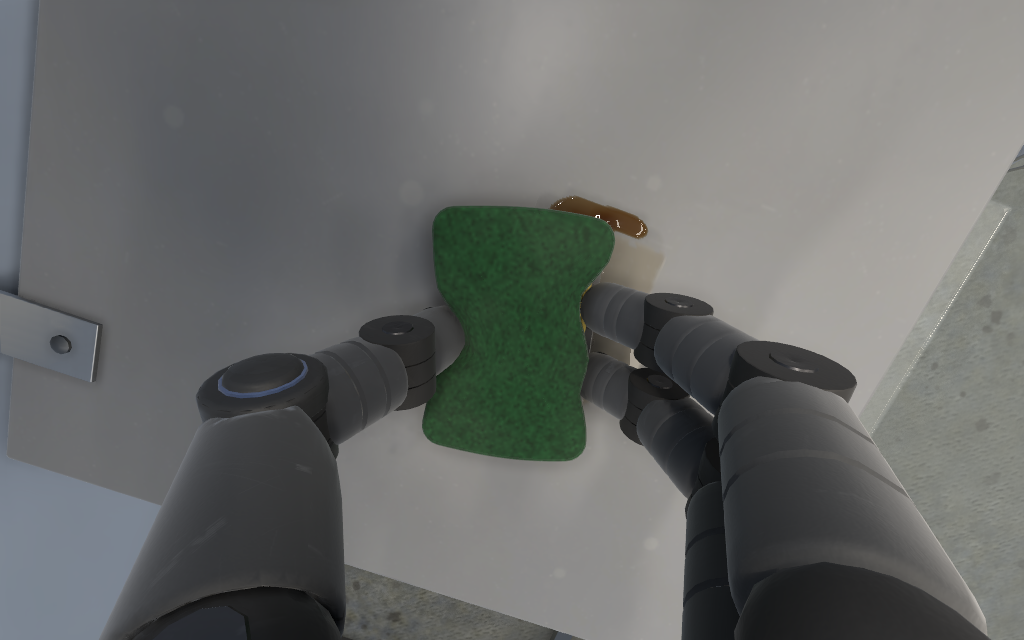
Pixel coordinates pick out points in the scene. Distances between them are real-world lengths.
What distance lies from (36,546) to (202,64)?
1.062 ft

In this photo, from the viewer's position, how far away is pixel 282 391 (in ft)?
0.282

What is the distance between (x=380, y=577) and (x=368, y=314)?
144.2cm

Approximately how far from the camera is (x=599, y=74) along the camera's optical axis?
149mm

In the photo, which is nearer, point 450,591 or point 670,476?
point 670,476

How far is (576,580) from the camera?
0.199 m

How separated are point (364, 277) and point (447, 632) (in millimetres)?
1587

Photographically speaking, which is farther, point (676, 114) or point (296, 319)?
point (296, 319)

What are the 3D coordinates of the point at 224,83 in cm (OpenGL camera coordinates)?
(-11.7, 9.6, -15.3)

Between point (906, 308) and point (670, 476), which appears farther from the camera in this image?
point (906, 308)

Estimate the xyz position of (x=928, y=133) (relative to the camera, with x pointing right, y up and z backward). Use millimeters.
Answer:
(166, 74, -150)

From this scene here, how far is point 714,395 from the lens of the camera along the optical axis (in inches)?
3.77

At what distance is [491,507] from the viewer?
0.191 metres

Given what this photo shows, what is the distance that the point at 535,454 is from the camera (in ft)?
0.486

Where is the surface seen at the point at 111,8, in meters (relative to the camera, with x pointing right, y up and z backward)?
(-0.158, 0.123, -0.149)

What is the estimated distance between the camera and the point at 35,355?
17.8cm

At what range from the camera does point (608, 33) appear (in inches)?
5.76

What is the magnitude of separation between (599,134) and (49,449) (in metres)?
0.306

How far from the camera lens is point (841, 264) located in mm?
162

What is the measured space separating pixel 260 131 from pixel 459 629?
5.309 feet

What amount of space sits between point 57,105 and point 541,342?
8.77 inches
